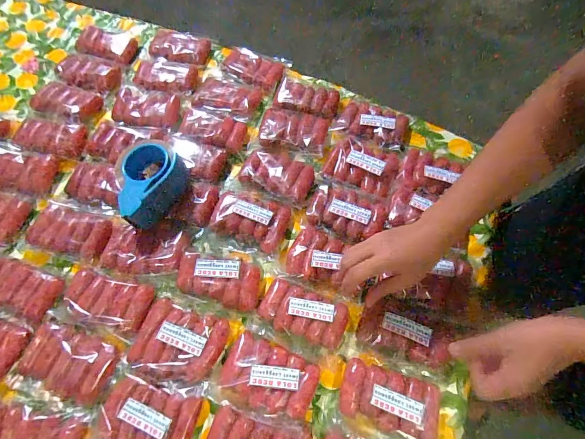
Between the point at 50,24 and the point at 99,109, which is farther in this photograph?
the point at 50,24

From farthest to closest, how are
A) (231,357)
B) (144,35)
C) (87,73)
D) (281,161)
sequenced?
(144,35)
(87,73)
(281,161)
(231,357)

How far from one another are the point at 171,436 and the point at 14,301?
325 mm

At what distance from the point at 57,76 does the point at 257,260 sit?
59.9cm

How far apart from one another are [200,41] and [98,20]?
26.9 centimetres

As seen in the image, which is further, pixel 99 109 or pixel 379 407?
pixel 99 109

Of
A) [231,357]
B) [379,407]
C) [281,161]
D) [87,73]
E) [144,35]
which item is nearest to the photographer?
[379,407]

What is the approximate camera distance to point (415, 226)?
46.6 cm

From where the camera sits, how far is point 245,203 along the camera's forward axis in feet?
1.932

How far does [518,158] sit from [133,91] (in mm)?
688

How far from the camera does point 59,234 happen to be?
22.82 inches

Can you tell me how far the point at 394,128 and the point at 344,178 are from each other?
0.146m

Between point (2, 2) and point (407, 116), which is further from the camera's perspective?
point (2, 2)

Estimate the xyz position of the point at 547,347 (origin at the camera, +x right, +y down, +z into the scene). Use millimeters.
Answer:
(306, 154, 408)

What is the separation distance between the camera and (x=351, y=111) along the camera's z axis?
0.684 metres

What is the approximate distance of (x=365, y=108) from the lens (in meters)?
0.691

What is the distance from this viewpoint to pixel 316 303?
51.3 cm

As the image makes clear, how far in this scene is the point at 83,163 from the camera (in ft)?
2.110

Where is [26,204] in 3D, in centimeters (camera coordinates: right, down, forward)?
(-47.9, -2.7, 61.3)

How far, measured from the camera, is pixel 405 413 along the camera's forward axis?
17.59 inches

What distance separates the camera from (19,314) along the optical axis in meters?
0.522

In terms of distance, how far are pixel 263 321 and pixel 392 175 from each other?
34.5cm

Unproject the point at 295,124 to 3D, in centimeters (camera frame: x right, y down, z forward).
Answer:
(0.5, -18.6, 66.9)
